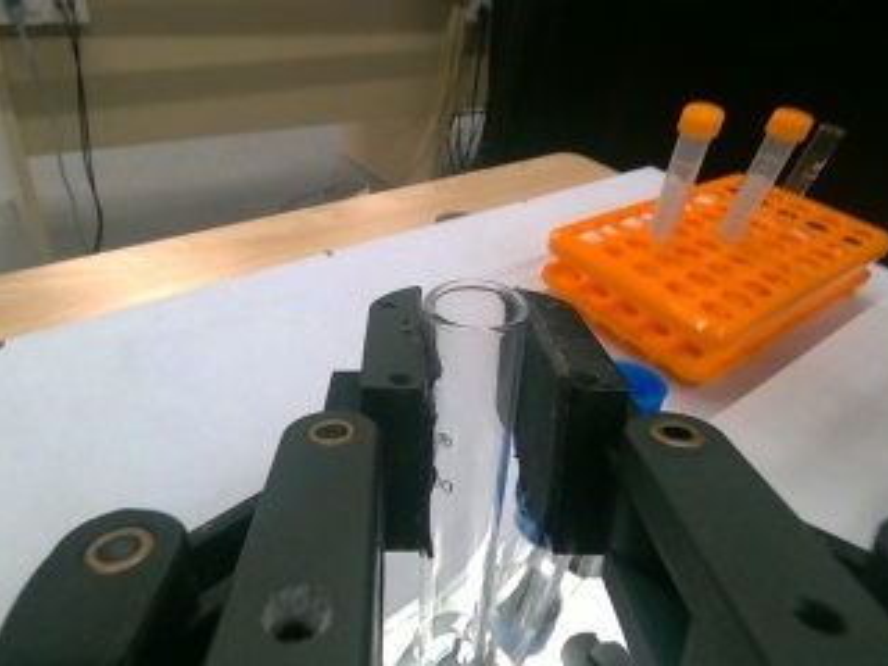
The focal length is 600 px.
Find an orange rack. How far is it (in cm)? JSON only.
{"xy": [692, 298], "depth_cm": 32.6}
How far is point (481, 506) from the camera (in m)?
0.095
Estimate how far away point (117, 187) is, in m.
1.916
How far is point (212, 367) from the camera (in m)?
0.313
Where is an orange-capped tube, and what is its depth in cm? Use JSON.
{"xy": [700, 120], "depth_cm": 32.1}
